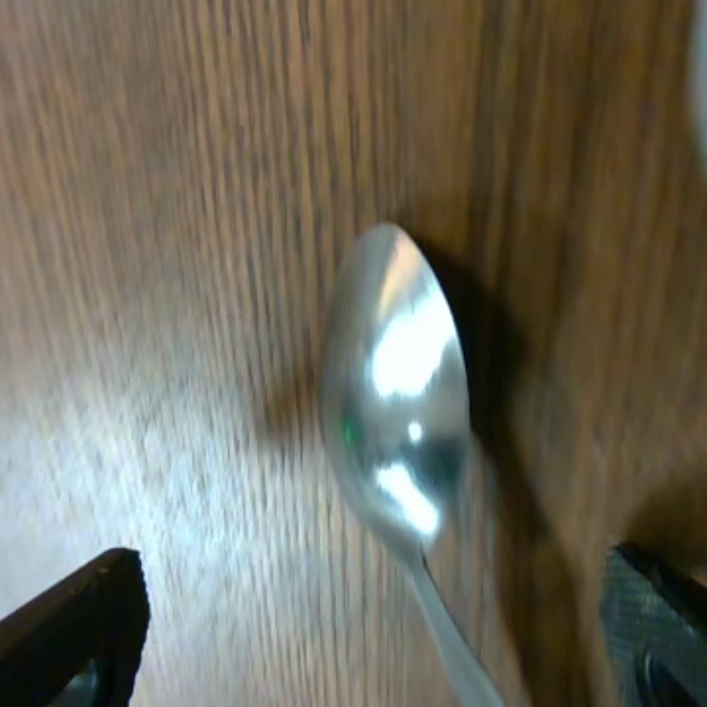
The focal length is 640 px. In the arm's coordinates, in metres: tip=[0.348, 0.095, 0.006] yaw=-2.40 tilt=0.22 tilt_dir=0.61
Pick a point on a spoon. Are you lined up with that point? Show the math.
Spoon: at (397, 433)
Going straight down, the gripper lands at: (385, 545)
Error right in the picture ≈ 0.003 m
Error up in the picture ≈ 0.027 m
Picture right, in the arm's axes = (cos(yaw), sin(yaw)) = (cos(-2.40), sin(-2.40)) = (-0.737, -0.675)
Picture up, in the arm's axes = (-sin(yaw), cos(yaw)) = (0.675, -0.737)
Move = error right × picture right + error up × picture up = 0.003 × (-0.737, -0.675) + 0.027 × (0.675, -0.737) = (0.016, -0.022) m
Goal = tip + move = (0.348, 0.095) + (0.016, -0.022) = (0.364, 0.073) m
Distance to move = √(0.016² + (-0.022)²) = 0.027 m
Lined up (within 0.02 m)? 0.027 ≥ 0.02, so no
